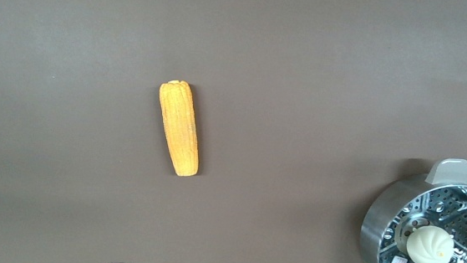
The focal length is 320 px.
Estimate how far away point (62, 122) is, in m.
0.543
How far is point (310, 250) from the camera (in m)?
0.611
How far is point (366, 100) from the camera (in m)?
0.561
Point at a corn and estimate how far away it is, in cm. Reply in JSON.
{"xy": [175, 93], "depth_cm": 50.0}
